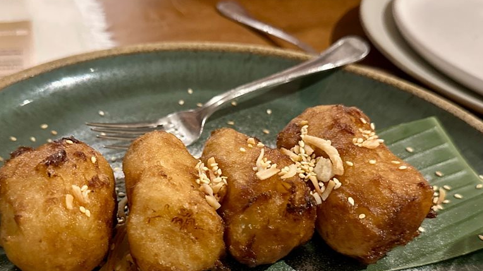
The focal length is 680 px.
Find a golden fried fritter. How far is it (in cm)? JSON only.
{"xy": [169, 213], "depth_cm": 26.8}
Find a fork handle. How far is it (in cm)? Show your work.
Pixel: (303, 69)
Edges: (200, 109), (367, 43)
Apparent size = sqrt((367 - 200)^2 + (109 - 43)^2) = 180 px
True size: about 10.2 cm
Distance = focal length * true size / apparent size = 680 * 10.2 / 180 = 38.5 cm
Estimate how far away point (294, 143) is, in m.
0.31
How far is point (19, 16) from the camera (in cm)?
46.4
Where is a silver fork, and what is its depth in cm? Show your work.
Pixel: (198, 115)
Edges: (104, 145), (367, 45)
Apparent size = sqrt((367 - 104)^2 + (145 - 45)^2) = 281 px
True size: about 15.0 cm
Distance = focal length * true size / apparent size = 680 * 15.0 / 281 = 36.3 cm
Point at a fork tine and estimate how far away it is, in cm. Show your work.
Pixel: (122, 126)
Edges: (86, 124), (157, 126)
Apparent size = sqrt((157 - 86)^2 + (126 - 124)^2) = 71 px
True size: about 3.6 cm
Distance = focal length * true size / apparent size = 680 * 3.6 / 71 = 34.5 cm
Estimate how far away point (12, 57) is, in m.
0.42
